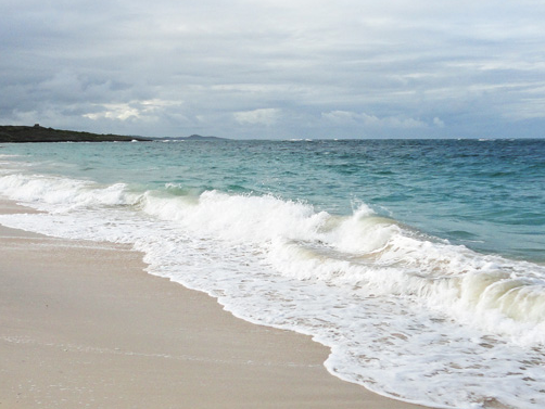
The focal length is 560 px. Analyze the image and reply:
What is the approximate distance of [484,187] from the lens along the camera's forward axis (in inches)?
859

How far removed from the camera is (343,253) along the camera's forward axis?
995cm

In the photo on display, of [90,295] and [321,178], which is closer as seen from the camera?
[90,295]

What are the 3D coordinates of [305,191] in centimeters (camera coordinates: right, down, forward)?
(105, -45, 1977)

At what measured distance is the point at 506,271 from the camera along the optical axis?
7648 millimetres

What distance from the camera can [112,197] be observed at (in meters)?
16.7

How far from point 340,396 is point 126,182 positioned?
64.5 feet

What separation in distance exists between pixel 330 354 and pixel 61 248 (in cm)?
586

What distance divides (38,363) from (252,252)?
6.16m

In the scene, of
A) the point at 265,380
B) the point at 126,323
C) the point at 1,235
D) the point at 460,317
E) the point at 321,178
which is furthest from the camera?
the point at 321,178

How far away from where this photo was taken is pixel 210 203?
14389 mm

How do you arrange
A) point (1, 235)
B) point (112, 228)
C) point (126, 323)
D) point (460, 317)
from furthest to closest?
point (112, 228) > point (1, 235) > point (460, 317) > point (126, 323)

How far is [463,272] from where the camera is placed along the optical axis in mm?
7741

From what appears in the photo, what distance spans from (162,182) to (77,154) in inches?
1452

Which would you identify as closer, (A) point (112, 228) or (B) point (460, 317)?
(B) point (460, 317)

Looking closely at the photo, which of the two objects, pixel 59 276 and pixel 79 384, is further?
pixel 59 276

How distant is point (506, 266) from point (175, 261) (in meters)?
4.80

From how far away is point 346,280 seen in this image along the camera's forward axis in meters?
8.09

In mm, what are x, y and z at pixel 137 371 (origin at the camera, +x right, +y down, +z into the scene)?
(-1047, 1292, 4268)

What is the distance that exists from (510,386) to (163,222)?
9725 millimetres

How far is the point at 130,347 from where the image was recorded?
190 inches

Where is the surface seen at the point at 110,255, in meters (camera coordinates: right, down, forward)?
(-2.72, 0.86, 9.16)

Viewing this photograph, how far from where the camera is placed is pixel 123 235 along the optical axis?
11.1 metres
